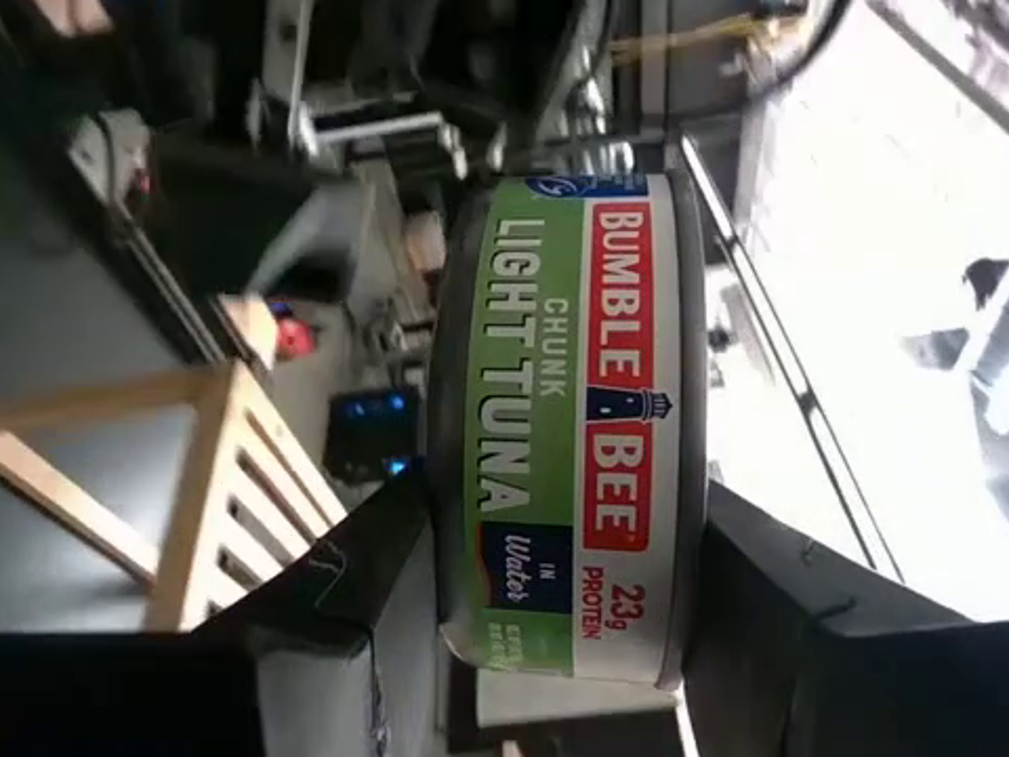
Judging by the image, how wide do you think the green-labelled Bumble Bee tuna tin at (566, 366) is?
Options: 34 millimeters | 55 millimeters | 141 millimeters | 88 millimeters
34 millimeters
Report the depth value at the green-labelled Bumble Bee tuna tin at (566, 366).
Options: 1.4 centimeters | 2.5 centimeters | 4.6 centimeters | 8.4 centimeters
8.4 centimeters
